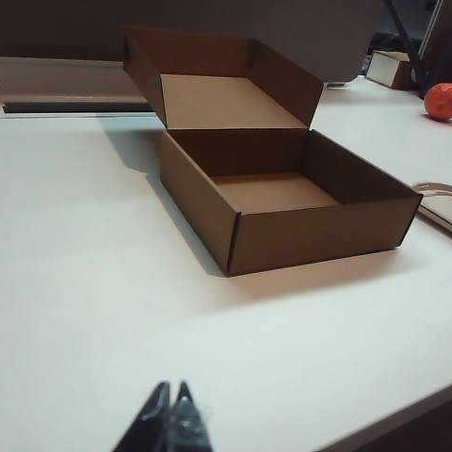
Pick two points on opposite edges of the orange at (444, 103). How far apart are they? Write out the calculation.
True span ~ 8.0 cm
Opposite edges: (444, 82), (444, 121)
Span in the image = 121 - 82 = 39 px
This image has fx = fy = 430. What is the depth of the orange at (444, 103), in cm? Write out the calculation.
Distance from the camera = focal length * true span / span in the image = 430 * 8.0 / 39 = 88.2 cm
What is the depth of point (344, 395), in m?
0.28
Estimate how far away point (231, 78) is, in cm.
65.7
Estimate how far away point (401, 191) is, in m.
0.43
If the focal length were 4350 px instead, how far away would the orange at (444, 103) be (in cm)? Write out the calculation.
Distance from the camera = focal length * true span / span in the image = 4350 * 8.0 / 39 = 892.3 cm
